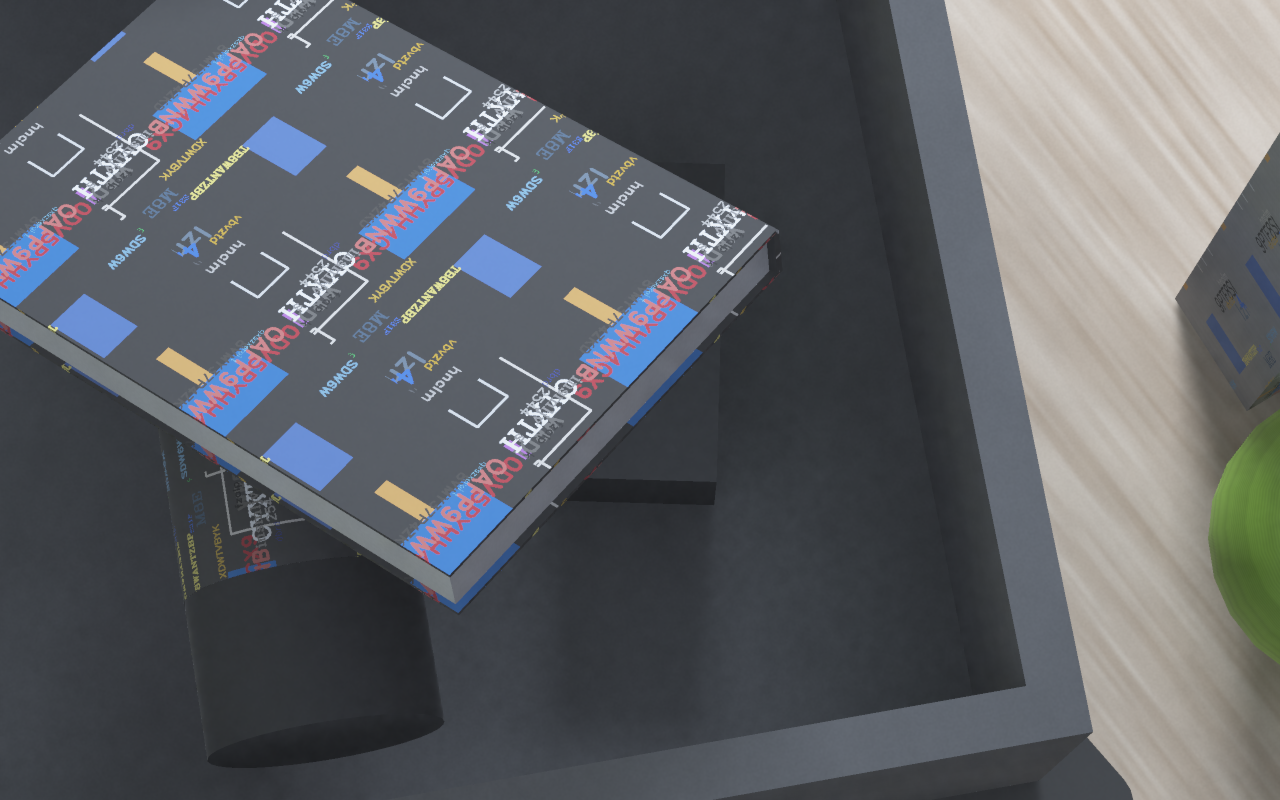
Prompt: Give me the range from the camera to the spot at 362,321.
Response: around 84.0cm

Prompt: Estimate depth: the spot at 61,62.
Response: around 100.8cm

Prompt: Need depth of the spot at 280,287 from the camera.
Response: around 84.8cm

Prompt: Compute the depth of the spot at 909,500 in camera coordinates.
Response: around 98.3cm

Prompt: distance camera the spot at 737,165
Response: around 100.2cm

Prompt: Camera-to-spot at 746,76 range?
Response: around 100.7cm

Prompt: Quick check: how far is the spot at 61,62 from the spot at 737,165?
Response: around 19.2cm

